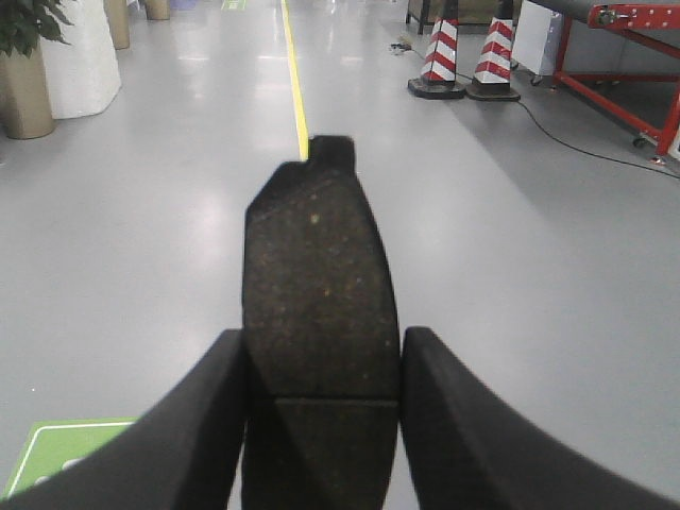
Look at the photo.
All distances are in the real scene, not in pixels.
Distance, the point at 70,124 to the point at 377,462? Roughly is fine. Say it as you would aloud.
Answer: eleven feet
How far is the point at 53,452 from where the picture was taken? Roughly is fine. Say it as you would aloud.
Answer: four feet
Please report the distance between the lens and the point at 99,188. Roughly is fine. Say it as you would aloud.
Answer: eight feet
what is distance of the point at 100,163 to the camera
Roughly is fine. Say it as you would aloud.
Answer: eight feet
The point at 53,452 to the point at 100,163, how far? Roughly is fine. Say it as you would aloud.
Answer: five feet
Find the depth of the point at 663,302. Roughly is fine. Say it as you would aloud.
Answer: six feet
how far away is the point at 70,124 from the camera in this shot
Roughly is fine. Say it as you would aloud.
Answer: ten feet
